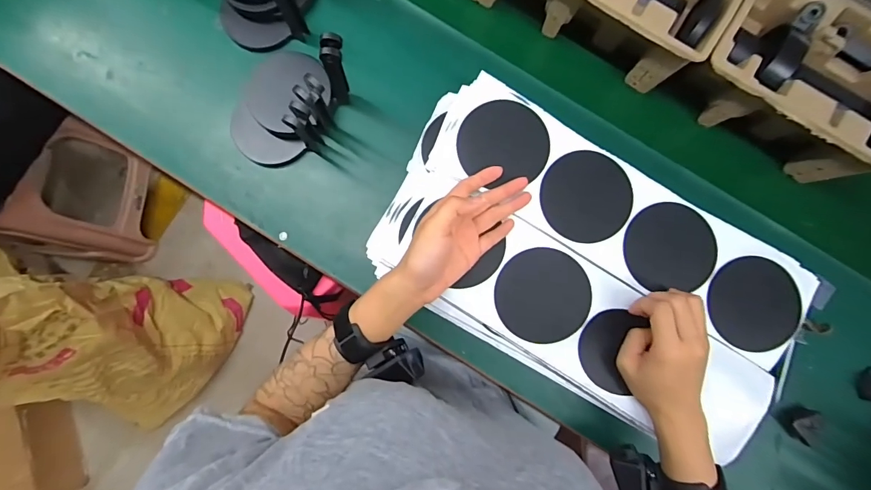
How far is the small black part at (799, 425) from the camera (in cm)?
48.6
